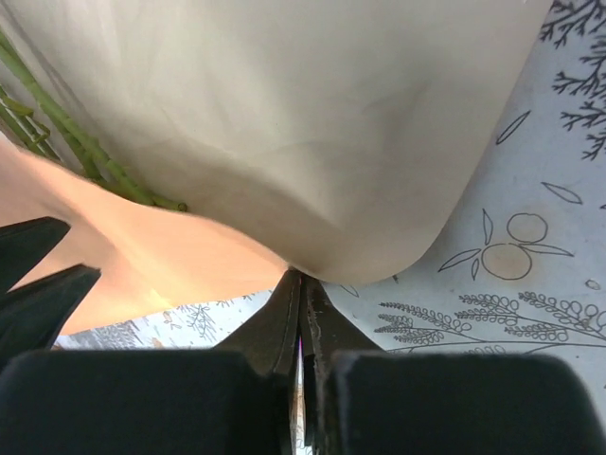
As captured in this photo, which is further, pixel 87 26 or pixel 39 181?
pixel 39 181

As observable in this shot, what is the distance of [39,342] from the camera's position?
0.593 ft

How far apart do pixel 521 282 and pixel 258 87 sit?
8.7cm

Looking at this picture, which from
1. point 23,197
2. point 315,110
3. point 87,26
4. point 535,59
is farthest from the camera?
point 23,197

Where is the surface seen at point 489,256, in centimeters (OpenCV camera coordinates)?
(4.6, 0.7, 10.1)

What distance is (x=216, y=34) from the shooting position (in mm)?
119

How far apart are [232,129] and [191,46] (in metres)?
0.028

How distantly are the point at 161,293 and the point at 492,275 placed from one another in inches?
6.54

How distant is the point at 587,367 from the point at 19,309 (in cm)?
19.3

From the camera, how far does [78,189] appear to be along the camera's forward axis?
6.76 inches

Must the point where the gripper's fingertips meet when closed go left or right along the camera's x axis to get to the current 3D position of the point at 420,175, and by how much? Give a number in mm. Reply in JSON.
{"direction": "right", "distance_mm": 30}

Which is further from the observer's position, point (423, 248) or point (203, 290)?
point (203, 290)

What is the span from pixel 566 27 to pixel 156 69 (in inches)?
4.83

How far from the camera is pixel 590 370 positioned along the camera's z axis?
0.324 feet

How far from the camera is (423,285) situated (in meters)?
0.119

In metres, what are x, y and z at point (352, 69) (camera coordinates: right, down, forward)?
(0.012, -0.038, 0.098)

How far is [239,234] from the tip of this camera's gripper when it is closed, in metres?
0.029

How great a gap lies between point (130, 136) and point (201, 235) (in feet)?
0.181

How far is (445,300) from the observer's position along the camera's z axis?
11.7 centimetres

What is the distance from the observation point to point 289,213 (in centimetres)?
13.6

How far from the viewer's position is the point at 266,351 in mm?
77

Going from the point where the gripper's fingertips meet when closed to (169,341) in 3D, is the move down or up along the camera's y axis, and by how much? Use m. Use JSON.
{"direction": "down", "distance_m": 0.061}

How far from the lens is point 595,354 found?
0.096 m

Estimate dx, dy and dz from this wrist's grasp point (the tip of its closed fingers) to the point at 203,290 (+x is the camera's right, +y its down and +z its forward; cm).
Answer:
(-4.5, 0.8, 3.6)

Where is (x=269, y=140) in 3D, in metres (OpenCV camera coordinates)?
(-0.010, -0.026, 0.126)

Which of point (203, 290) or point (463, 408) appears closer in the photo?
point (463, 408)

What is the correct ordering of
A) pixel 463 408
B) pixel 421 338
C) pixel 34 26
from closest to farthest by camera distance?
pixel 463 408 → pixel 421 338 → pixel 34 26
